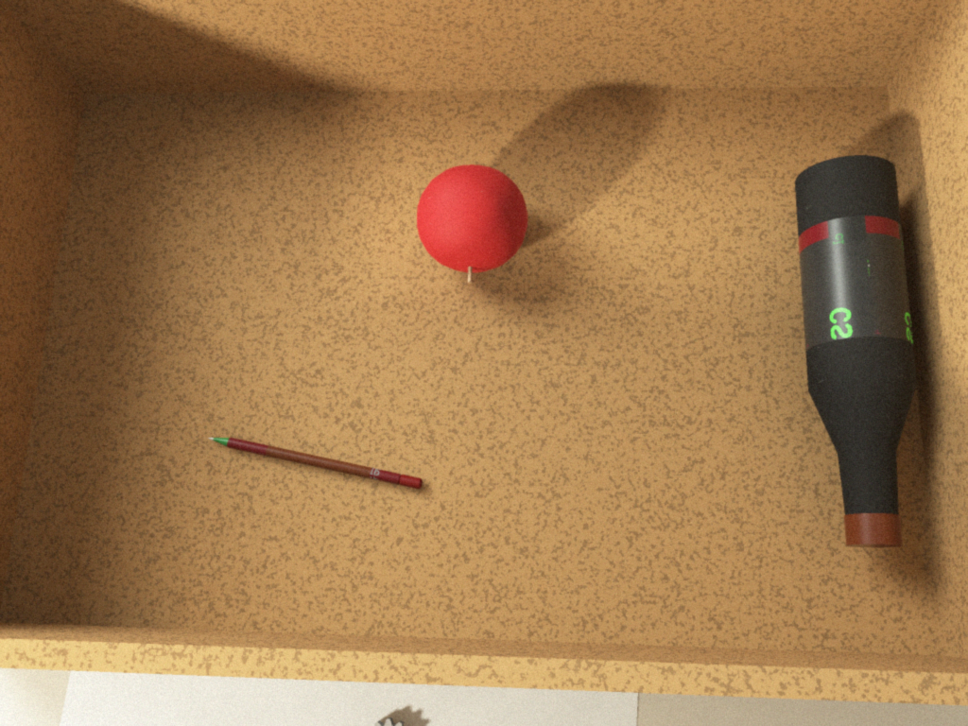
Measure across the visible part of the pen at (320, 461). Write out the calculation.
Actual size ≈ 14.3 cm
Endpoints: (208, 437), (420, 483)
Size in pixels = √((420 - 208)² + (483 - 437)²) = 217 px
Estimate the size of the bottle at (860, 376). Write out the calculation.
Actual size ≈ 23.2 cm
Endpoints: (840, 157), (877, 546)
Size in pixels = √((877 - 840)² + (546 - 157)²) = 391 px
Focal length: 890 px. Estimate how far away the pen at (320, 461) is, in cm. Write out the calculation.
Distance from the camera = focal length · actual size / size in pixels = 890 · 14.3 / 217 = 58.6 cm
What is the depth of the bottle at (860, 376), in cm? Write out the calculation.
Distance from the camera = focal length · actual size / size in pixels = 890 · 23.2 / 391 = 52.8 cm
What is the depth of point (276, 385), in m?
0.588
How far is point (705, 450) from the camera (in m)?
0.558
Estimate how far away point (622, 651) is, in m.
0.446
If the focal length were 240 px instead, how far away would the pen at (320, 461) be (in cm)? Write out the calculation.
Distance from the camera = focal length · actual size / size in pixels = 240 · 14.3 / 217 = 15.8 cm
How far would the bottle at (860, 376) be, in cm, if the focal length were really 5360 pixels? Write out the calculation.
Distance from the camera = focal length · actual size / size in pixels = 5360 · 23.2 / 391 = 318.0 cm
